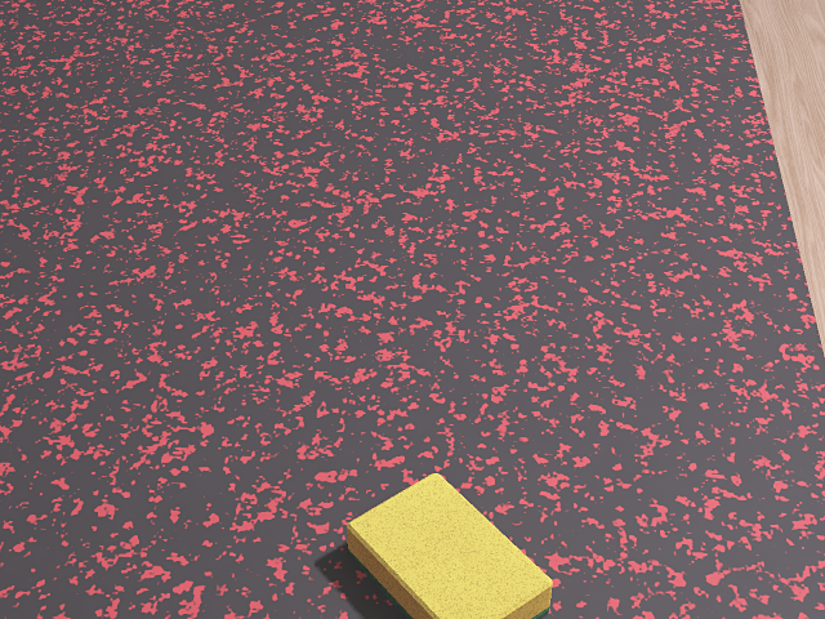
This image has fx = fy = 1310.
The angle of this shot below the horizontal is 41 degrees.
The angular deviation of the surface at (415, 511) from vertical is 90 degrees.
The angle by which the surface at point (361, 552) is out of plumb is 0 degrees.
